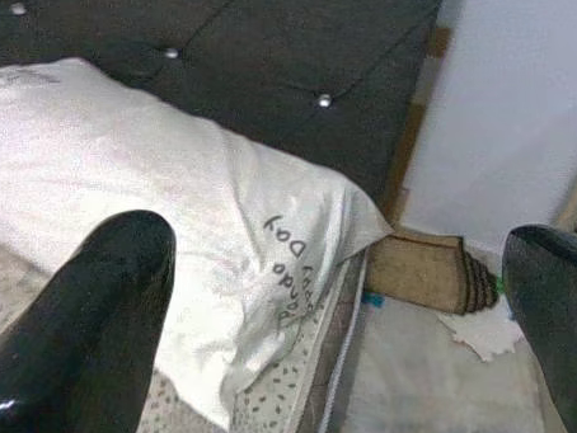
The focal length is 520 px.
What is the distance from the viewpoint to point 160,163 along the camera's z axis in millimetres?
609

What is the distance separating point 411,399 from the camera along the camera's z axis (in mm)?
1006

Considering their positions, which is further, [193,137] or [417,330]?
[417,330]

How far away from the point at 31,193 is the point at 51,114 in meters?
0.114

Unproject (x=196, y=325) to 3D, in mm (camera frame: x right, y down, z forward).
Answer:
(-91, 108, 517)

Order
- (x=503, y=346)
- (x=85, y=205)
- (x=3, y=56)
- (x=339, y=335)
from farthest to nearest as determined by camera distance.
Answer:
(x=503, y=346) → (x=3, y=56) → (x=339, y=335) → (x=85, y=205)

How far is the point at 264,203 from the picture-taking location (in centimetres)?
60.5

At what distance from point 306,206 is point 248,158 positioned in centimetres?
9.8

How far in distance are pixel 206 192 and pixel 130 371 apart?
51.7cm

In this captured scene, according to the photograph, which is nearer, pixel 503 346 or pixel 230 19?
pixel 230 19

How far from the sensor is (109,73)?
869 millimetres

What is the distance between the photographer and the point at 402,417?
97.1 centimetres

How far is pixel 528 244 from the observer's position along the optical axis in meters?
0.094

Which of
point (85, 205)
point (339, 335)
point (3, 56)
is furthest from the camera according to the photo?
point (3, 56)

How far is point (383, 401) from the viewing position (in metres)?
0.992

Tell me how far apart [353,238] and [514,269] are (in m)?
0.612

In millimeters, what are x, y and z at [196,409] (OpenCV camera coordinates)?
(-89, 188, 508)

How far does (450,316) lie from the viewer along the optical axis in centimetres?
119.7

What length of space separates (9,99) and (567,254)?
0.740 metres

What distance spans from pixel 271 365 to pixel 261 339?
0.055m

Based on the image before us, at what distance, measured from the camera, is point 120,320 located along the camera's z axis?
73mm

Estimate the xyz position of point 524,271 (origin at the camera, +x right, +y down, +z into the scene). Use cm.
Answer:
(4.4, 1.0, 9.6)

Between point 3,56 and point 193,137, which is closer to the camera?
point 193,137
